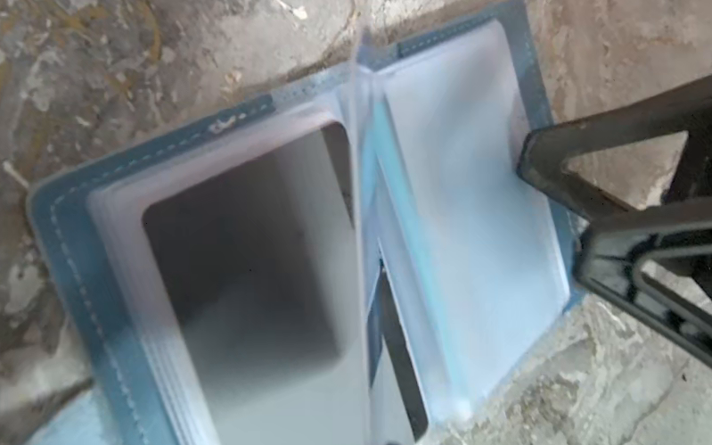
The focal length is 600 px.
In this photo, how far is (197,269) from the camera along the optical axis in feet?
0.424

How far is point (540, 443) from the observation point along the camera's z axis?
0.725 ft

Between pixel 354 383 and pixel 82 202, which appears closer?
pixel 82 202

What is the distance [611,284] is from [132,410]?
114 mm

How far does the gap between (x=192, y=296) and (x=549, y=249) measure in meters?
0.122

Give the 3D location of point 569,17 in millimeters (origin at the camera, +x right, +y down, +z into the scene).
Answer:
(82, -73, 219)

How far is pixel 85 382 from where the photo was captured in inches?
5.18

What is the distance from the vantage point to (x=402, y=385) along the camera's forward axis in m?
0.167

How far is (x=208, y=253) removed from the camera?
0.131 m

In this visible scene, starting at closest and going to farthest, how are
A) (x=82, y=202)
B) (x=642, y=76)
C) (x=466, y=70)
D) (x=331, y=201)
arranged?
(x=82, y=202) < (x=331, y=201) < (x=466, y=70) < (x=642, y=76)

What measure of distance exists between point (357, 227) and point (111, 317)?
0.196 ft

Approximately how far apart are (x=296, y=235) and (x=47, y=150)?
2.17 inches

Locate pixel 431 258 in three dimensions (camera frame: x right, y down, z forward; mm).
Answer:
(22, 9, 171)

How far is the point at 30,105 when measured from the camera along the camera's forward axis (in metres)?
0.120

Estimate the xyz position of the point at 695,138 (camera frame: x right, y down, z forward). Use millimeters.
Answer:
(110, -26, 188)

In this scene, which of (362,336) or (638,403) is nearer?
(362,336)

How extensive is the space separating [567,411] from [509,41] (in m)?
0.129

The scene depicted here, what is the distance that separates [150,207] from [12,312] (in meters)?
0.032

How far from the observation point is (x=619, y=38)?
0.786 feet

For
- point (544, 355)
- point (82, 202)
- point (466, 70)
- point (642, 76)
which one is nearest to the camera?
point (82, 202)

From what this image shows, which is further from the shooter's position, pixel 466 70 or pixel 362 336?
pixel 466 70

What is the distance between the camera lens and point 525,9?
7.90 inches

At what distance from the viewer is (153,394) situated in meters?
0.129
